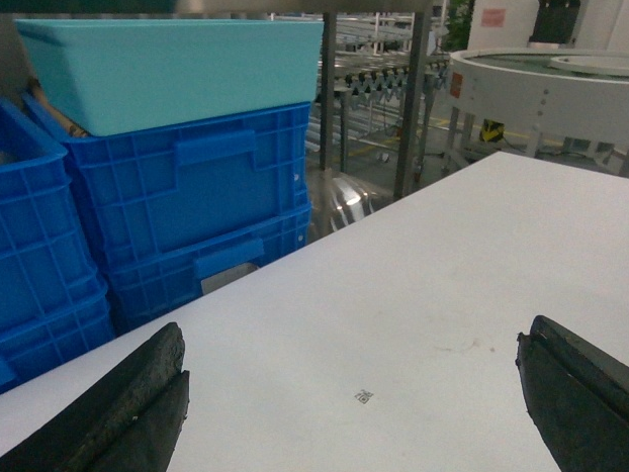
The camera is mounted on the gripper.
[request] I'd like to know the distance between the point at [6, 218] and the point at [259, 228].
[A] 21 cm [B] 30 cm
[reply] [B] 30 cm
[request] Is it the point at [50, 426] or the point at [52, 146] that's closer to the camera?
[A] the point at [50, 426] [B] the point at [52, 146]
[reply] [A] the point at [50, 426]
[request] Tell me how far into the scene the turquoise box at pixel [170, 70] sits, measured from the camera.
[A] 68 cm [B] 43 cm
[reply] [B] 43 cm
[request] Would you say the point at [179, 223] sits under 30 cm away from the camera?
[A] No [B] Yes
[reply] [A] No
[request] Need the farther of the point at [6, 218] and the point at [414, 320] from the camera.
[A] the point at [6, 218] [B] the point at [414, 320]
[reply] [B] the point at [414, 320]
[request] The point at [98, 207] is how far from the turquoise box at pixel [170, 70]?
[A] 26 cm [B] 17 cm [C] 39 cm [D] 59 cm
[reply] [B] 17 cm
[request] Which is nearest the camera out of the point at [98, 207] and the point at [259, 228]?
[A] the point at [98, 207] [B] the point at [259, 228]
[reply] [A] the point at [98, 207]
